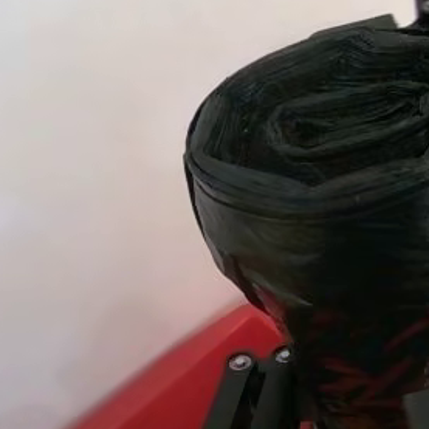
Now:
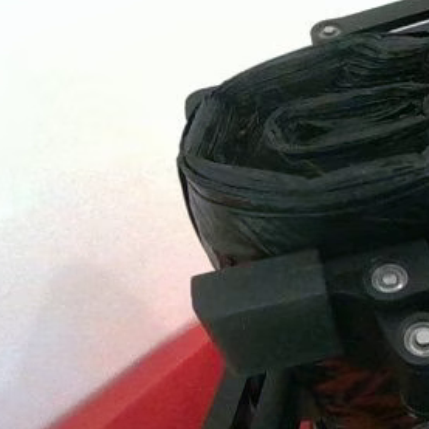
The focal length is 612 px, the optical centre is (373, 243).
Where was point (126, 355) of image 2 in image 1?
[144, 352]
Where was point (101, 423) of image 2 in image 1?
[121, 420]
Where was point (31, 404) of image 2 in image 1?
[52, 403]
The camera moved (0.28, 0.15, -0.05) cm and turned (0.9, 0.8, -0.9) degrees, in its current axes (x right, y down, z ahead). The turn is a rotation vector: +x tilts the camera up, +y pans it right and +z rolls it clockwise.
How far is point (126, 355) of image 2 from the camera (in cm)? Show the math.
In image 1: (144, 352)
Lens distortion: small
With the camera's turn undone = (144, 352) rotated by (-0.9, -0.8, 0.9) degrees = (132, 359)
Shift in x = 132 - 126 = 6 px, too small to triangulate
Estimated depth ≈ 29.3 cm
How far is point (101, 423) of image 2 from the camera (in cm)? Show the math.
In image 1: (121, 420)
Lens distortion: small
With the camera's turn undone = (121, 420) rotated by (-0.9, -0.8, 0.9) degrees = (107, 427)
Shift in x = 107 - 101 = 6 px, too small to triangulate
Estimated depth ≈ 27.7 cm
